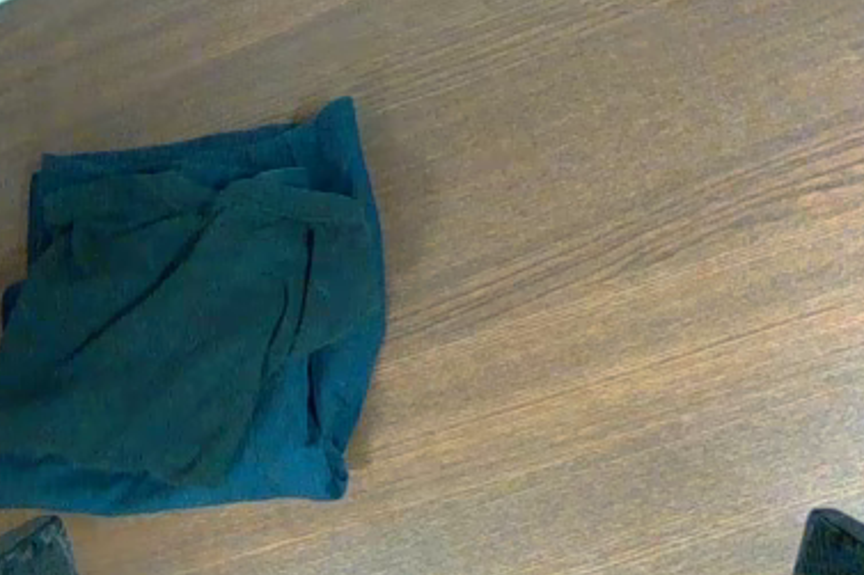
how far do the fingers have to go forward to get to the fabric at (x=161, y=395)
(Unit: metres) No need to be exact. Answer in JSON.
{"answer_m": 0.30}

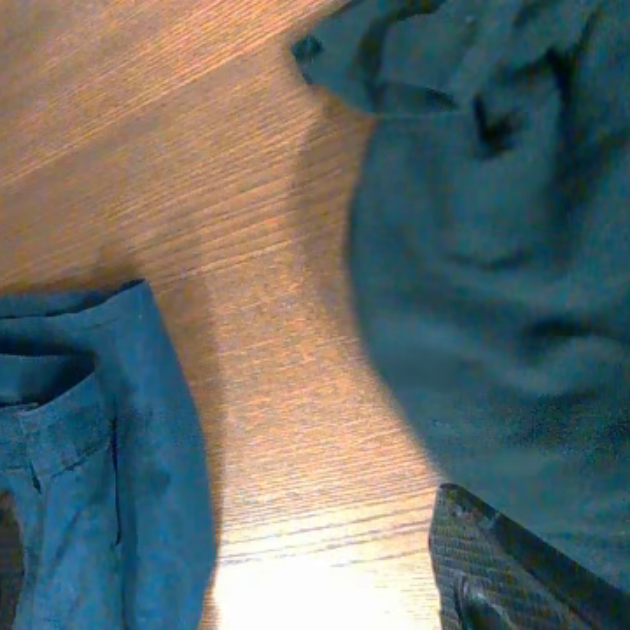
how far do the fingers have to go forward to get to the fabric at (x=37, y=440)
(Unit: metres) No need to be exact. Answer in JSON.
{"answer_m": 0.17}

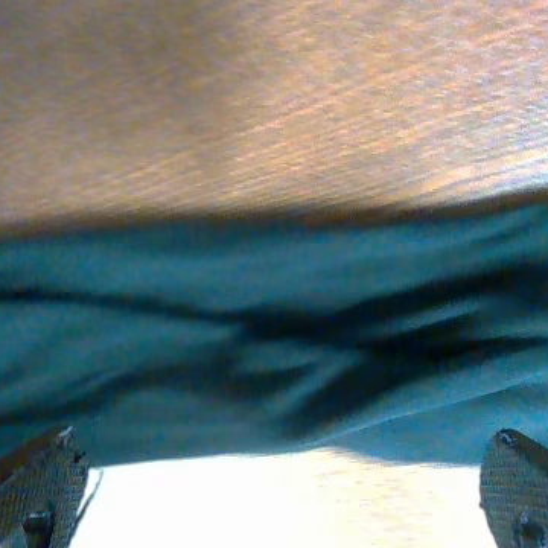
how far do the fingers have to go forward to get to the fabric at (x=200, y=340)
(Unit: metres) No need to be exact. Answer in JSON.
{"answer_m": 0.13}

